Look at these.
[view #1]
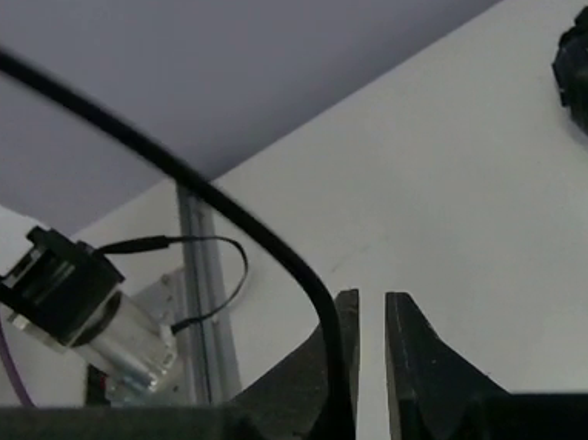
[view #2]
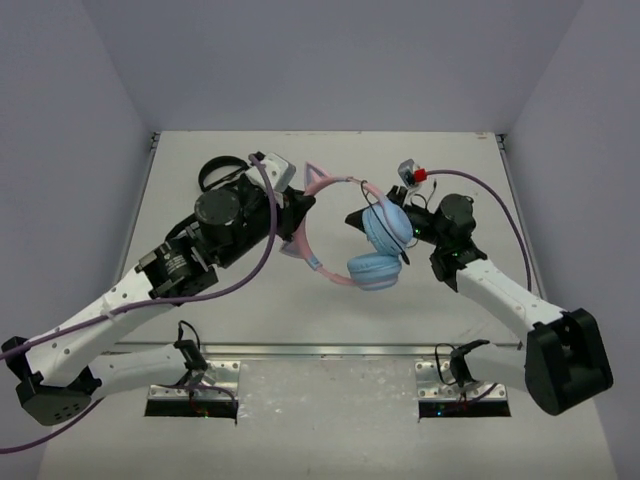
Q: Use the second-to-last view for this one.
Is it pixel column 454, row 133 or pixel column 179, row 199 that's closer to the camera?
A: pixel column 454, row 133
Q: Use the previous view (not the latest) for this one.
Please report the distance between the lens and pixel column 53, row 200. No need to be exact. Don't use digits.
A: eight hundred twenty-eight millimetres
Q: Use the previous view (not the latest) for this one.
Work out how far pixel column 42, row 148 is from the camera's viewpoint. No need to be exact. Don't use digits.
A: seven hundred eighty-three millimetres
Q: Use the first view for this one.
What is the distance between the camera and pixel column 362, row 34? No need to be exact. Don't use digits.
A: seven hundred sixty-one millimetres
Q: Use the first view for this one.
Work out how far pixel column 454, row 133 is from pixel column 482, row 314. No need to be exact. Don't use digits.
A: two hundred twenty-four millimetres
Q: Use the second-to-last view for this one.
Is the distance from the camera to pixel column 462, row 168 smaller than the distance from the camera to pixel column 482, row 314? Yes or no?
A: no
